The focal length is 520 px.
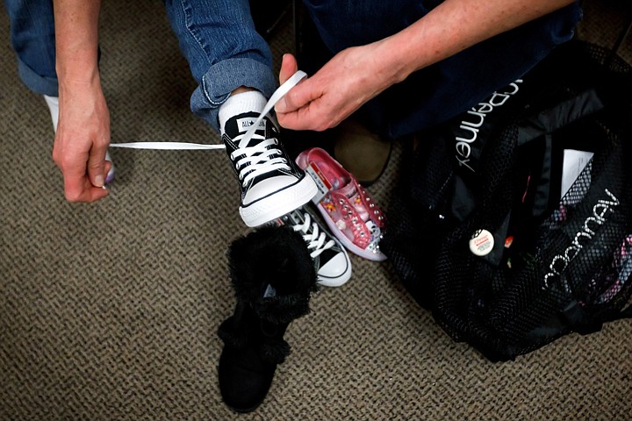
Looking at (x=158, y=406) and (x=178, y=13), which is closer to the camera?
(x=178, y=13)

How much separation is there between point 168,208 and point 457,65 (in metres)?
0.65

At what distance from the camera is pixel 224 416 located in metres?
0.99

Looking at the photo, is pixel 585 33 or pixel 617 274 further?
pixel 585 33

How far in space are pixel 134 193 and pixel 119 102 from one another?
0.23 metres

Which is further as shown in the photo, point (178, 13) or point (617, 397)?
point (617, 397)

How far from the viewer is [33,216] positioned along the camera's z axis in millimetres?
1101

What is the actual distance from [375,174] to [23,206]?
2.48 feet

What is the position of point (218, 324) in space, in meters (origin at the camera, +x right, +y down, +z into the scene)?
(-0.20, 0.23, 1.03)

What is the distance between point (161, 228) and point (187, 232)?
2.2 inches

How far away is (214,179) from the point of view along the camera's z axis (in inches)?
44.0

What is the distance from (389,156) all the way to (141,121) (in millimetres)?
560

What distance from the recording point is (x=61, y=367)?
3.33ft

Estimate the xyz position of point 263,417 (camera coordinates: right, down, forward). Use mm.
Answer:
(-99, 395, 984)

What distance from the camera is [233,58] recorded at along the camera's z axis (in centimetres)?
79

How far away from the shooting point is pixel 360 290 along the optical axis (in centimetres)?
105

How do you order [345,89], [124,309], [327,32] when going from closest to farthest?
[345,89]
[327,32]
[124,309]

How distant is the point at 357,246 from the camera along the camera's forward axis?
104 centimetres

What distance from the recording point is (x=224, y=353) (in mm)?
997

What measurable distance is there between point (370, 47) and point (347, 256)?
0.46m

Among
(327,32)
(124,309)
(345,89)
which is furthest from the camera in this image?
(124,309)

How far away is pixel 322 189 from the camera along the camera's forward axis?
1031 mm

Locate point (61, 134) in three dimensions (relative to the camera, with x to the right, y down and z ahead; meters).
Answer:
(-0.37, -0.11, 0.76)
